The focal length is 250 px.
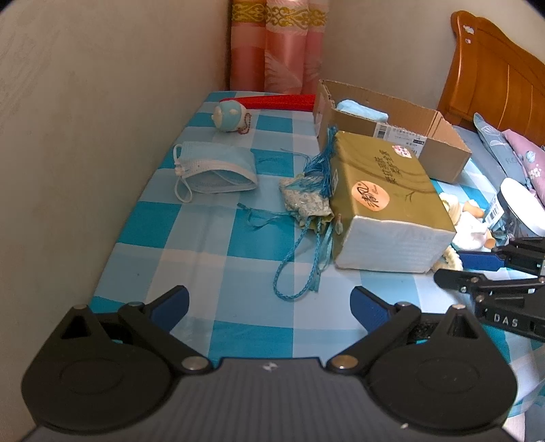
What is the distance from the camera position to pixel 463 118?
2.750 ft

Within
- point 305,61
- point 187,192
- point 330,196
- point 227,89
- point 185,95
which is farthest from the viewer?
point 227,89

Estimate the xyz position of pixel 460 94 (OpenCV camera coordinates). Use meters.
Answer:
(0.855, -0.600, 0.764)

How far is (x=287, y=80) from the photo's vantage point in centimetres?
50.3

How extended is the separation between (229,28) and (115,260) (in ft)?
2.011

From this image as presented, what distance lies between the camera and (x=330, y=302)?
18.3cm

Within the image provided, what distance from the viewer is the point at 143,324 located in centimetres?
7.8

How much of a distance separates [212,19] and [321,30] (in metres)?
0.287

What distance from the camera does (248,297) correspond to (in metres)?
0.182

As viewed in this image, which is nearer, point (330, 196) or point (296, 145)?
point (330, 196)

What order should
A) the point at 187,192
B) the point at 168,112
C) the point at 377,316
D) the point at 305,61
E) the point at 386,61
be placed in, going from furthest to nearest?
1. the point at 386,61
2. the point at 305,61
3. the point at 168,112
4. the point at 187,192
5. the point at 377,316

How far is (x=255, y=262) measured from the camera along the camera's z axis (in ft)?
0.667

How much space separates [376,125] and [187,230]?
24.3cm

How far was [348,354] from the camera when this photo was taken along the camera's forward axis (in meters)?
0.063

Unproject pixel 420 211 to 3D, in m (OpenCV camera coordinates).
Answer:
(0.116, -0.013, 0.169)

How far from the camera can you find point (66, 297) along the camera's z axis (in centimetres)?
13.7

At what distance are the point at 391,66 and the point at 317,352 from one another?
1.250 meters

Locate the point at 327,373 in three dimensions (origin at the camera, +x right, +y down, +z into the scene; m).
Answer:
(0.015, 0.037, 0.056)

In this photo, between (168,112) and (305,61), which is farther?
(305,61)

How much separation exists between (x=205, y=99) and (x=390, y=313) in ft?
1.579

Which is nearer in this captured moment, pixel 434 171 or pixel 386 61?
pixel 434 171

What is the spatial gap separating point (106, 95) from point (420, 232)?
27.1cm

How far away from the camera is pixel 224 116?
313 millimetres
